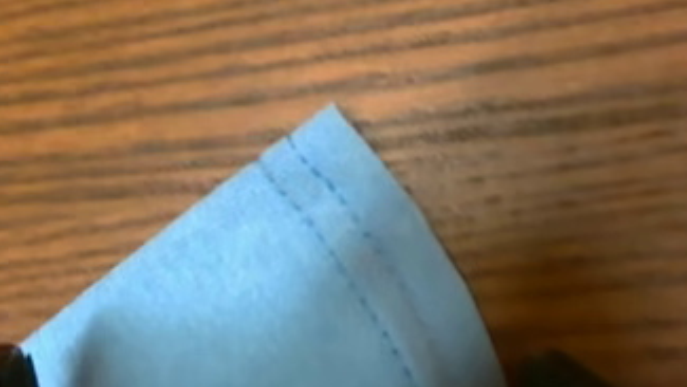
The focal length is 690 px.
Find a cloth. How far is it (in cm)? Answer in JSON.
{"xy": [271, 381], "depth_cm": 10.6}
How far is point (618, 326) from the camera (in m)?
0.10
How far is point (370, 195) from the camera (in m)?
0.11
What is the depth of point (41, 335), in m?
0.12
